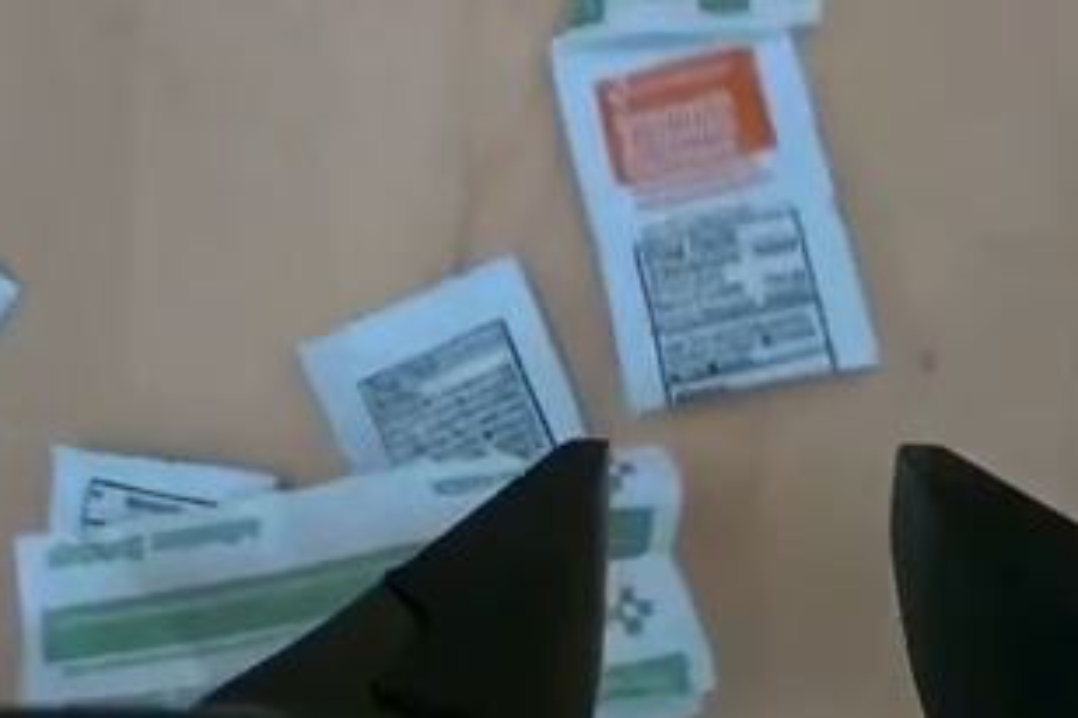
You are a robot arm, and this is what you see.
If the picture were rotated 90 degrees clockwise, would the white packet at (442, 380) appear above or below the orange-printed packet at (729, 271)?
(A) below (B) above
(B)
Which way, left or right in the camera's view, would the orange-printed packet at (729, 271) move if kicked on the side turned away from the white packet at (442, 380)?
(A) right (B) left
(B)
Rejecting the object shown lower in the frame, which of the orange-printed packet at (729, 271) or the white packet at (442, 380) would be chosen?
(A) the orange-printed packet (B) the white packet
(A)
